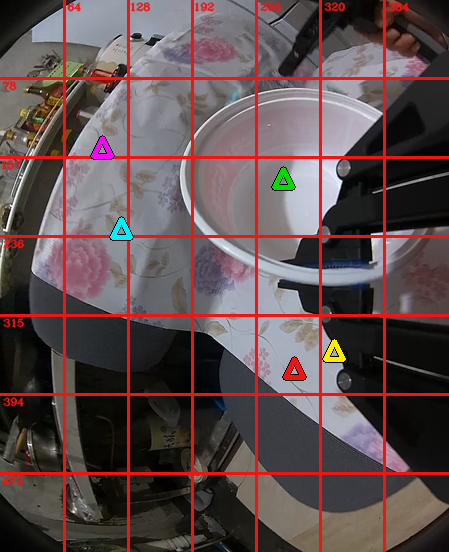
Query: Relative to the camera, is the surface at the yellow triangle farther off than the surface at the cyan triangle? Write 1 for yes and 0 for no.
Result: 0
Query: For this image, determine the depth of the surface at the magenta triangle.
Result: 22.8 cm
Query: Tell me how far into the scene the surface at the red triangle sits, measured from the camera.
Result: 22.9 cm
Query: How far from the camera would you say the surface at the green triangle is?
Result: 14.5 cm
